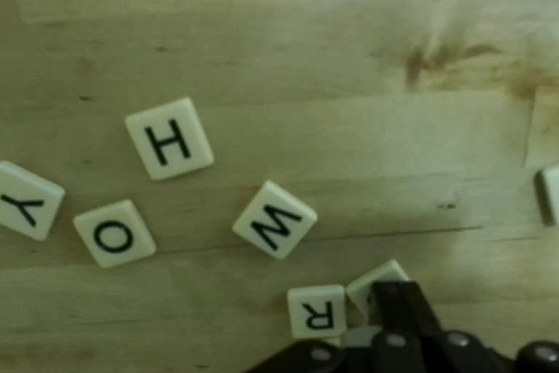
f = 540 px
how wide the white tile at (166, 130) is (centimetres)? 1.9 cm.
